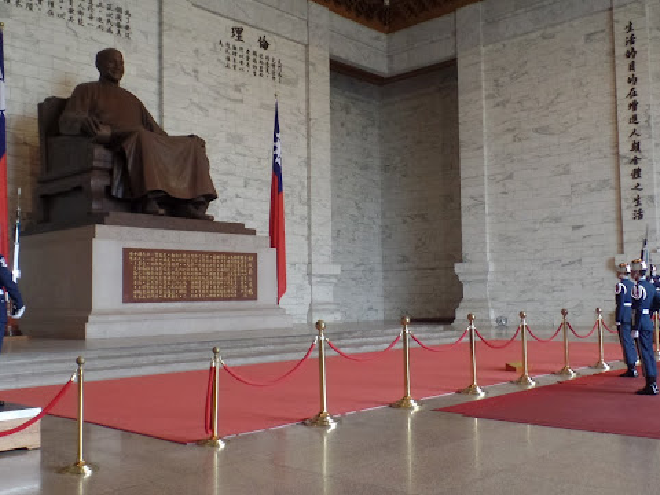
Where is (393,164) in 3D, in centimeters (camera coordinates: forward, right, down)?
(1530, 142, -184)

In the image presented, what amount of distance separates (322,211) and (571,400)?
27.6ft

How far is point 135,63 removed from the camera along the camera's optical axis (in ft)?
34.0

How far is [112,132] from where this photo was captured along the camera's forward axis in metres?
7.95

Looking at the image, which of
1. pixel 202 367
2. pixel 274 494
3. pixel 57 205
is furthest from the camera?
pixel 57 205

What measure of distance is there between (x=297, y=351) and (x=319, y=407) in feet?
10.0

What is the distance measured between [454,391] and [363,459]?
6.97 feet

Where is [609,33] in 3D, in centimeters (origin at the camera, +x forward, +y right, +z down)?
(1131, 465, -356)

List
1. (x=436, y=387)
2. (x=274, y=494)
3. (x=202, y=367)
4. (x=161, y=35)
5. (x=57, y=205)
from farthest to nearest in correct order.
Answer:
(x=161, y=35), (x=57, y=205), (x=202, y=367), (x=436, y=387), (x=274, y=494)

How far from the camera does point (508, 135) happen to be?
12.4m

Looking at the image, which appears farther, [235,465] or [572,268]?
[572,268]

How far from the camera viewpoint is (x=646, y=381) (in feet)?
15.5

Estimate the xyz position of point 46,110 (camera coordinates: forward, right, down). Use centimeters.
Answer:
(862, -346, -167)

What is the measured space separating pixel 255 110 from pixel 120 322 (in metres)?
5.56

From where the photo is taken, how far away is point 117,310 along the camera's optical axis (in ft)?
24.4

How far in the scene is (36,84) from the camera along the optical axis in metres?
9.48

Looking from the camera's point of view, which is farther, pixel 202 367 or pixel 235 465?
pixel 202 367

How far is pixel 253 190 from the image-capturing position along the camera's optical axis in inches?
460

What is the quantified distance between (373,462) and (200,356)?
3.95 m

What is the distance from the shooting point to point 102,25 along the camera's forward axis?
10.1 m

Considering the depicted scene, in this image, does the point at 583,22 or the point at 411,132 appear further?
the point at 411,132

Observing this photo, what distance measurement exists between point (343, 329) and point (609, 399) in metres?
5.40

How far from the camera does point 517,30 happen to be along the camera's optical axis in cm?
1234
